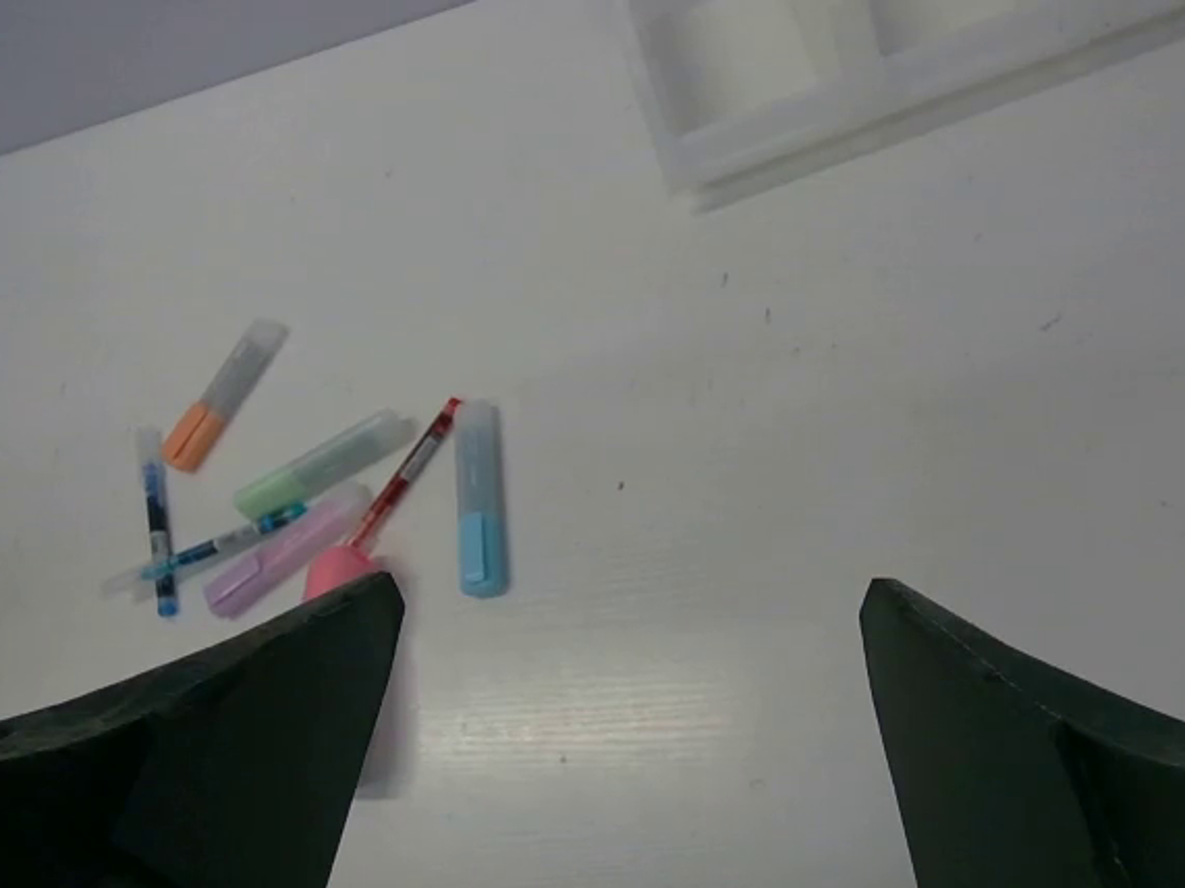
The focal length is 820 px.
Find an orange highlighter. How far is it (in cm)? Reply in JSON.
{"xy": [208, 415], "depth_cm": 54.7}
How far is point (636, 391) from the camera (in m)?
0.470
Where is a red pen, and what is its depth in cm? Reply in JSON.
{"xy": [438, 430], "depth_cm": 49.5}
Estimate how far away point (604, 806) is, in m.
0.405
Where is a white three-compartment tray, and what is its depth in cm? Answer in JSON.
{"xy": [748, 84], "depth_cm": 51.9}
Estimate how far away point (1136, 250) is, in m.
0.417
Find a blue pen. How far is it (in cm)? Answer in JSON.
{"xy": [148, 436], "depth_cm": 56.4}
